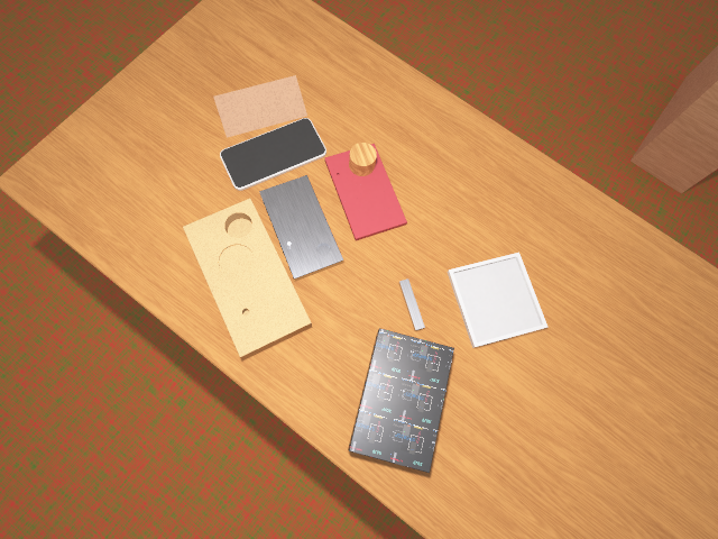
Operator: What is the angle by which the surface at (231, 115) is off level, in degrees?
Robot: 28 degrees
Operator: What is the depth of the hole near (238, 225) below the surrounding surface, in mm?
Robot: 21 millimeters
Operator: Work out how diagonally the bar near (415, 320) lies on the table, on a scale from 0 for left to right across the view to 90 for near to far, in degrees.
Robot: 73 degrees
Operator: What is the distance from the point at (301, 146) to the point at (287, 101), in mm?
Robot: 79 millimeters
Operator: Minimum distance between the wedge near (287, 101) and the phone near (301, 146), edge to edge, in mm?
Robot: 6 millimeters
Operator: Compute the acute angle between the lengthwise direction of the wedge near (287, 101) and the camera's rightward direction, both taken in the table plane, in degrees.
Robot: 20 degrees
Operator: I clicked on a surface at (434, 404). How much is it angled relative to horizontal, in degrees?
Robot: 0 degrees
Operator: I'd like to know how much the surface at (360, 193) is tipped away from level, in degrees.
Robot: 0 degrees
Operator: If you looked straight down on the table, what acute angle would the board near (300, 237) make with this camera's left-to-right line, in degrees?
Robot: 67 degrees
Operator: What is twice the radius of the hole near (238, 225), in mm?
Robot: 38 millimeters
